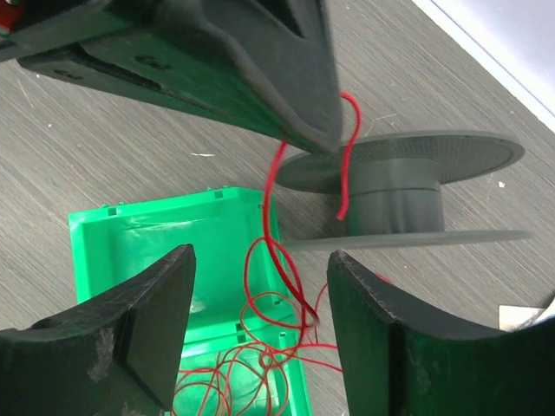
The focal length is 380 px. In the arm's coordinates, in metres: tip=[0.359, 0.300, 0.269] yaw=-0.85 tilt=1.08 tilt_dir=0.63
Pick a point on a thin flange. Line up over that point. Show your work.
Thin flange: pixel (472, 153)
Where the gripper would land: (226, 277)
Gap right in the image: about 0.170 m
Gap up in the image: about 0.085 m
Image right, in the arm's axes = (cos(yaw), sin(yaw)) = (cos(-0.85), sin(-0.85)) = (0.660, -0.751)
Image up, in the arm's axes = (-sin(yaw), cos(yaw)) = (0.751, 0.660)
Move = gap right * image right + gap up * image up = 0.170 * (0.660, -0.751) + 0.085 * (0.751, 0.660) = (0.176, -0.072) m
New position = tip + move = (0.359, 0.300) + (0.176, -0.072) = (0.535, 0.228) m
Distance to move = sqrt(0.176^2 + (-0.072)^2) = 0.190 m
Lined up before moving (within 0.02 m)? 0.190 >= 0.02, so no
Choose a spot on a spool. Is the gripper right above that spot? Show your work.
Spool: pixel (405, 164)
Where the gripper would land: (226, 277)
Gap right in the image: about 0.127 m
Gap up in the image: about 0.080 m
Image right, in the arm's axes = (cos(yaw), sin(yaw)) = (cos(-0.85), sin(-0.85)) = (0.660, -0.751)
Image up, in the arm's axes = (-sin(yaw), cos(yaw)) = (0.751, 0.660)
Move = gap right * image right + gap up * image up = 0.127 * (0.660, -0.751) + 0.080 * (0.751, 0.660) = (0.144, -0.043) m
New position = tip + move = (0.359, 0.300) + (0.144, -0.043) = (0.503, 0.257) m
Distance to move = sqrt(0.144^2 + (-0.043)^2) = 0.150 m
Lined up (within 0.02 m)? 0.150 >= 0.02, so no
